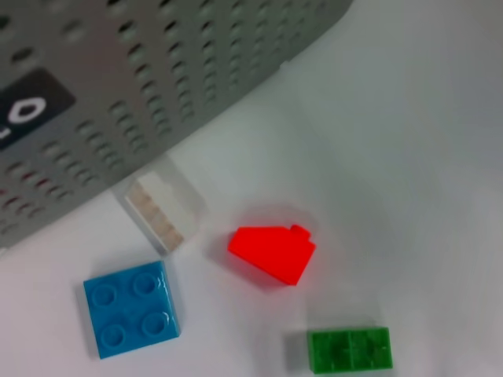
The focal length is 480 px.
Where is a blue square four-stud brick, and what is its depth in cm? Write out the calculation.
Position in the image: (131, 310)
Opposite edges: (91, 320), (170, 299)
Apparent size = √((170 - 91)² + (320 - 299)²) = 82 px
Real size ≈ 3.1 cm
Distance from the camera = focal length · real size / apparent size = 480 · 3.1 / 82 = 18.1 cm
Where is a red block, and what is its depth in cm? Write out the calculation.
Position in the image: (280, 250)
Opposite edges: (244, 227), (307, 262)
Apparent size = √((307 - 244)² + (262 - 227)²) = 72 px
Real size ≈ 2.9 cm
Distance from the camera = focal length · real size / apparent size = 480 · 2.9 / 72 = 19.3 cm
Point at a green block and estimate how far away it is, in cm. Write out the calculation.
Position in the image: (355, 349)
Opposite edges: (309, 352), (390, 348)
Apparent size = √((390 - 309)² + (352 - 348)²) = 81 px
Real size ≈ 3.2 cm
Distance from the camera = focal length · real size / apparent size = 480 · 3.2 / 81 = 19.0 cm
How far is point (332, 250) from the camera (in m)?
0.205
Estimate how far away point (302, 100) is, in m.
0.215
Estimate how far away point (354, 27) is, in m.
0.222
